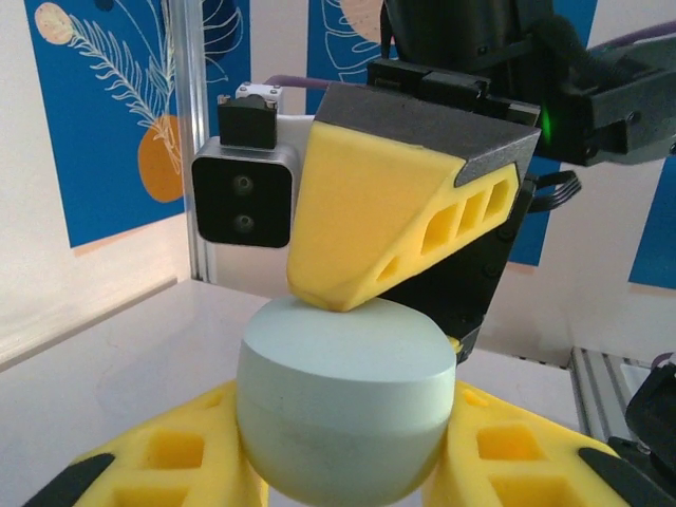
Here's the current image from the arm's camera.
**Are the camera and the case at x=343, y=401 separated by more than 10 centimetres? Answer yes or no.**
no

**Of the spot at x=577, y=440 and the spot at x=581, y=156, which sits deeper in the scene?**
spot at x=581, y=156

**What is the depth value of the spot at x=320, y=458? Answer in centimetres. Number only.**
6.1

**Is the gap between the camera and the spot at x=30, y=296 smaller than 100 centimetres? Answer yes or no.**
yes

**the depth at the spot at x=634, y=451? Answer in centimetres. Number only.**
44.3

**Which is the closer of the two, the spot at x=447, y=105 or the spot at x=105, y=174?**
spot at x=447, y=105

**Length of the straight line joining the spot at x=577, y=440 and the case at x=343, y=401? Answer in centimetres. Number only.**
3.7

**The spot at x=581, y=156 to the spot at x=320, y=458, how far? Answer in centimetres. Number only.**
19.7

